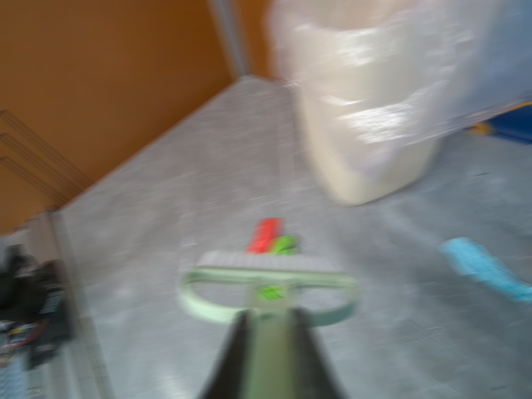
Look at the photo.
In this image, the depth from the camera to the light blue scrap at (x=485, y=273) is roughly 11.0 in.
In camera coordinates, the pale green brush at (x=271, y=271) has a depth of 4.8 in.
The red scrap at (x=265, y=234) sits 15.3 in from the camera.
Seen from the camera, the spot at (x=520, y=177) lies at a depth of 13.7 in.
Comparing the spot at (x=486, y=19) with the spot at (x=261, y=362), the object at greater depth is the spot at (x=486, y=19).
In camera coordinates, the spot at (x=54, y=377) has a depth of 14.2 in.
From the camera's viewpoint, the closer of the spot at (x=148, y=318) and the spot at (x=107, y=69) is the spot at (x=148, y=318).
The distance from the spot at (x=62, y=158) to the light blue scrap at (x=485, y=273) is 35.7 in.
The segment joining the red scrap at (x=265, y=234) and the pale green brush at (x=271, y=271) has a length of 10.6 in.
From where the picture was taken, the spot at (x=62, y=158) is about 24.0 in away.
